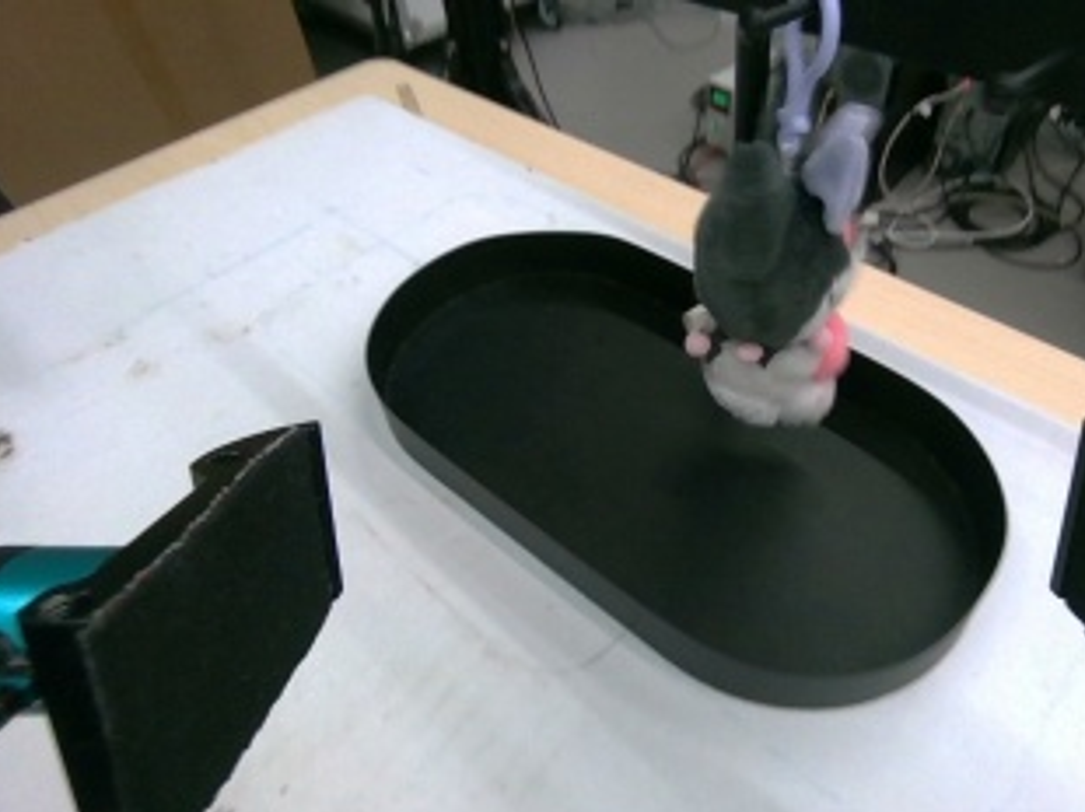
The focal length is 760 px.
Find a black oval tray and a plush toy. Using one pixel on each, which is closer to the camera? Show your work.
Black oval tray: pixel (785, 551), depth: about 30.2 cm
Plush toy: pixel (775, 267), depth: about 24.7 cm
Compare the depths: 24.7 < 30.2
Answer: plush toy
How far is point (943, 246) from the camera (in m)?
1.493
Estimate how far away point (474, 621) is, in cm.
28.9
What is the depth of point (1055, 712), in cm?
25.6
